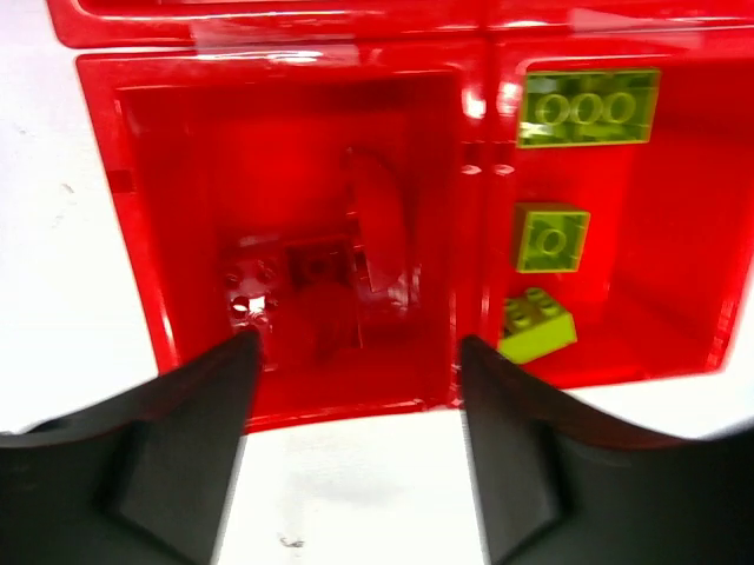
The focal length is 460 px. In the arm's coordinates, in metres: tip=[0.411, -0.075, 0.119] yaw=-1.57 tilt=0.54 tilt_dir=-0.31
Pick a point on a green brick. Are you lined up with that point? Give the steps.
Green brick: pixel (537, 328)
Going straight down, the gripper lands at: (331, 265)
Gap right in the picture ≈ 0.103 m
Gap up in the picture ≈ -0.034 m
Picture right, in the arm's axes = (cos(yaw), sin(yaw)) = (cos(-1.57), sin(-1.57)) = (0.001, -1.000)
Picture up, in the arm's axes = (-sin(yaw), cos(yaw)) = (1.000, 0.001)
Move = gap right * picture right + gap up * picture up = 0.103 * (0.001, -1.000) + (-0.034) * (1.000, 0.001) = (-0.034, -0.103) m
Goal = tip + move = (0.411, -0.075) + (-0.034, -0.103) = (0.377, -0.178) m
Length of the move = sqrt((-0.034)^2 + (-0.103)^2) = 0.108 m
Lined up (within 0.02 m)? 0.108 >= 0.02, so no
